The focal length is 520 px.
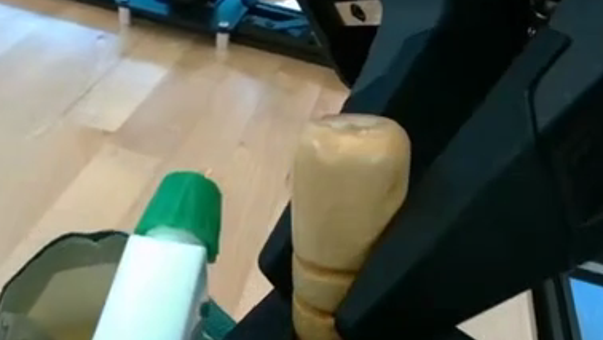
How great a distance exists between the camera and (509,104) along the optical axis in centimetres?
7.3

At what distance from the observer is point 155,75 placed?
0.481 metres

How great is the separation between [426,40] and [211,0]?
19.47 inches

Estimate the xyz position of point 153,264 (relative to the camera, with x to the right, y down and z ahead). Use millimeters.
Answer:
(-28, 18, 95)

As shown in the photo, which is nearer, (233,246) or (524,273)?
(524,273)

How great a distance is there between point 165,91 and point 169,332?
40.0 centimetres

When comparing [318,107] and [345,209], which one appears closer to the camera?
[345,209]

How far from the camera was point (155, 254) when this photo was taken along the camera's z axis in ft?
0.316

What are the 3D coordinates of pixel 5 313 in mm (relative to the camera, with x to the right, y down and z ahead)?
(-76, 36, 126)

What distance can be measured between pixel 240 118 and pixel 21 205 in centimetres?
19.0

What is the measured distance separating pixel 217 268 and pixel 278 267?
248 mm

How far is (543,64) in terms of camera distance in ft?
0.240

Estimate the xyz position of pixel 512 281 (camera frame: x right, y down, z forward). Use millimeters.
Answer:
(31, 16, 75)

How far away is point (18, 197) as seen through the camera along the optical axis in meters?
0.339

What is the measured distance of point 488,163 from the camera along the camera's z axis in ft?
0.227

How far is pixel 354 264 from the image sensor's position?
0.246 feet

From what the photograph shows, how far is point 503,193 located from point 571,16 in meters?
0.028

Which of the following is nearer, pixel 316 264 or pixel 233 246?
pixel 316 264

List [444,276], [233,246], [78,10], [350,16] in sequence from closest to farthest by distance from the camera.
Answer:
1. [444,276]
2. [350,16]
3. [233,246]
4. [78,10]

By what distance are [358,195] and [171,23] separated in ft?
1.677

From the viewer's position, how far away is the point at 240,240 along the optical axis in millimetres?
345

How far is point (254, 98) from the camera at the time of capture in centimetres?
48.2

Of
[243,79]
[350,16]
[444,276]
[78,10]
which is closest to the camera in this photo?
[444,276]
